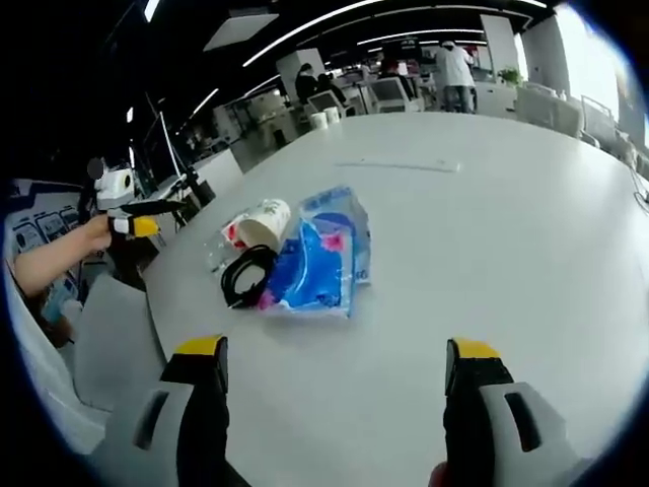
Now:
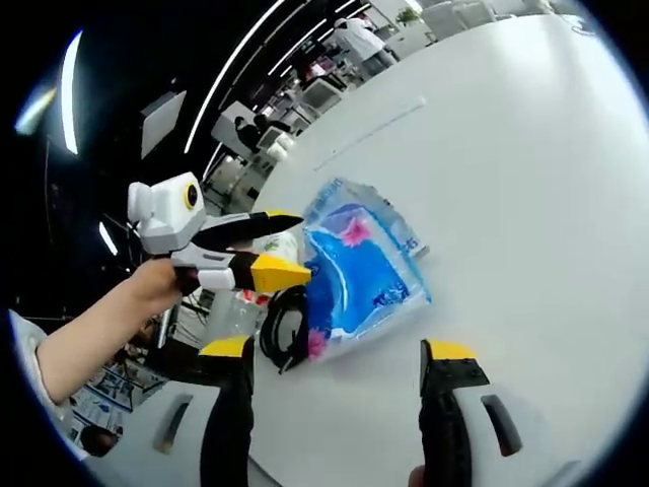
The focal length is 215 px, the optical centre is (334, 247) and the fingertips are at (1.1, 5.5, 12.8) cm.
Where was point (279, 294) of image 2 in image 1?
[255, 249]
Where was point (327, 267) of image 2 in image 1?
[300, 253]
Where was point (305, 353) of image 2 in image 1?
[254, 303]
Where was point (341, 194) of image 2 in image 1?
[343, 202]
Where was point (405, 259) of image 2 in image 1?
[351, 282]
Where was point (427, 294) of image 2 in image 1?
[349, 312]
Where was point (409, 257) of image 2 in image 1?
[354, 282]
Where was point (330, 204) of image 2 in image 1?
[330, 205]
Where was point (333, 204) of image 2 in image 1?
[333, 206]
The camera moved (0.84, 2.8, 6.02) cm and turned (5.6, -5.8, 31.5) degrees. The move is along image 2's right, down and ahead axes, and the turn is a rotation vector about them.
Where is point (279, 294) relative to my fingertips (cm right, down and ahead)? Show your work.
Match in image 1: (255, 249)
Lens distortion: too large to triangulate
Estimated depth ≈ 28.5 cm
Right of the camera ≈ -7.7 cm
Down from the camera ≈ 6.6 cm
From the fingertips = (right, down, depth) - fingertips = (-7.7, 6.6, 28.5) - (1.1, 5.5, 12.8) = (-8.8, 1.1, 15.7) cm
Between the fingers? no
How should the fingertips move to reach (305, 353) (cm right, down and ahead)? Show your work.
Match in image 1: (254, 303)
Lens distortion: too large to triangulate
Estimated depth ≈ 20.0 cm
Right of the camera ≈ -3.0 cm
Down from the camera ≈ 10.9 cm
From the fingertips = (right, down, depth) - fingertips = (-3.0, 10.9, 20.0) - (1.1, 5.5, 12.8) = (-4.1, 5.4, 7.2) cm
Between the fingers? no
